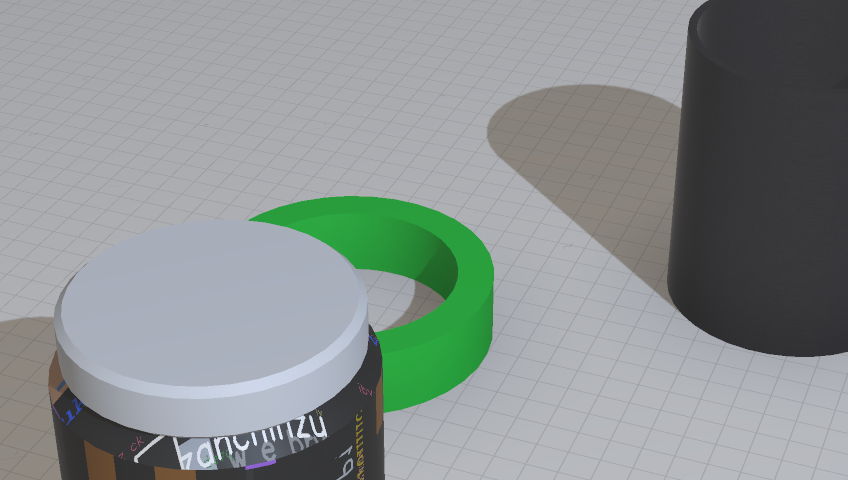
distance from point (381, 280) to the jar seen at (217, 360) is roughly 24 centimetres
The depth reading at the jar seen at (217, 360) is 41 centimetres.
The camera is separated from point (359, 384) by 43 centimetres.
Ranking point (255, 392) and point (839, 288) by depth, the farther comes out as point (839, 288).
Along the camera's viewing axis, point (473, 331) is 60 centimetres out.
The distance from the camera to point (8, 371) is 61 centimetres.
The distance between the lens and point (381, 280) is 65 centimetres.
